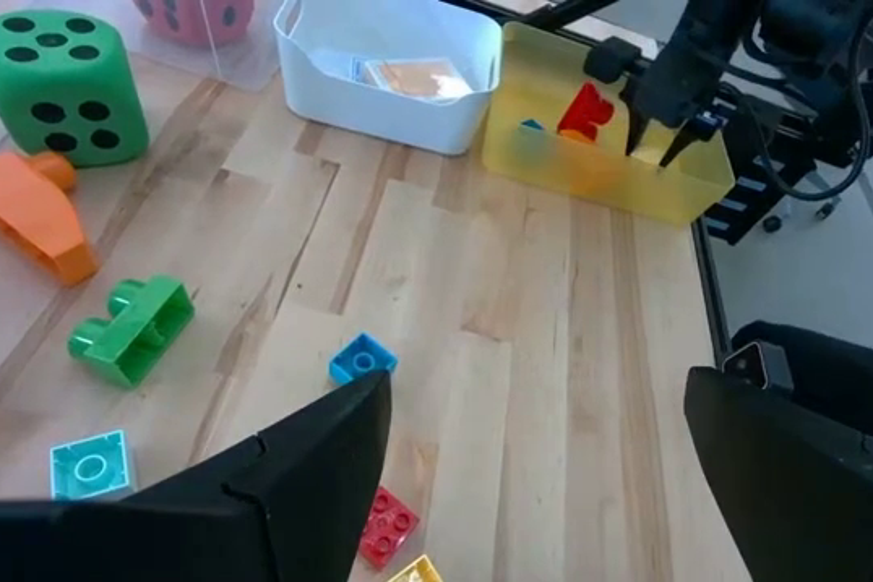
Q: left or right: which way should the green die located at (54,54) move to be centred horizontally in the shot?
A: Right.
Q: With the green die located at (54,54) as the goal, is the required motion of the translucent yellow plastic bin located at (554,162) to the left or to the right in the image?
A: Left.
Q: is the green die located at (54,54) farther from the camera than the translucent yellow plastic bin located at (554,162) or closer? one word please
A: Closer.
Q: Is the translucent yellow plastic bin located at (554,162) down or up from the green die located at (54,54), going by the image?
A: Down.
